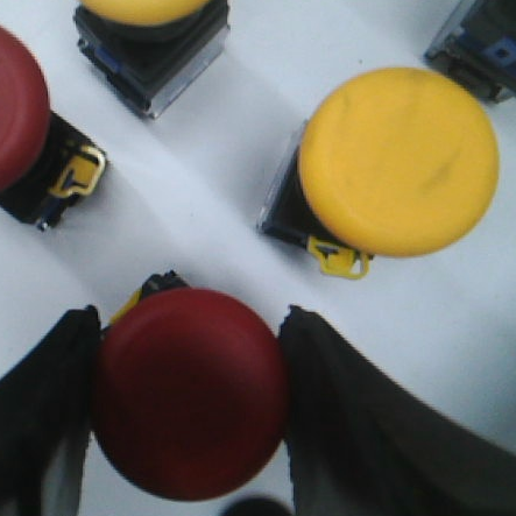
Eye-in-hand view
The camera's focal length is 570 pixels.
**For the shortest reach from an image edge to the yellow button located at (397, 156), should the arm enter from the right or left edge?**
right

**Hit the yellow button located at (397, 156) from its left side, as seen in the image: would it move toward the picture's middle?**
no

